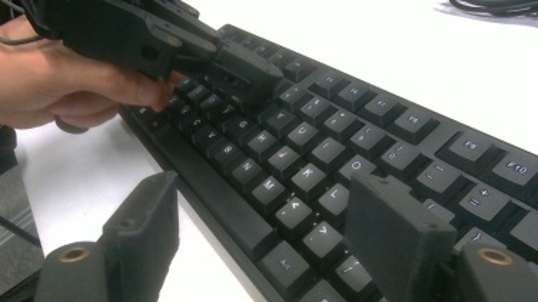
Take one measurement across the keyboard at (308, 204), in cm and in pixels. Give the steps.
Actual size ≈ 12.7 cm
Edge pixels: (237, 263), (428, 108)
Size in the image = √((428 − 237)² + (263 − 108)²) = 246 px
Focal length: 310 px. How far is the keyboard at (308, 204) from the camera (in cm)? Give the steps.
Depth = focal length × actual size ÷ size in the image = 310 × 12.7 ÷ 246 = 16.0 cm
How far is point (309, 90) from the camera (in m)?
0.20
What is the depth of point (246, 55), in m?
0.19
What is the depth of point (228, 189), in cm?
17.1
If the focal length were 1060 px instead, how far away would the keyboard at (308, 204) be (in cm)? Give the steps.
Depth = focal length × actual size ÷ size in the image = 1060 × 12.7 ÷ 246 = 54.7 cm
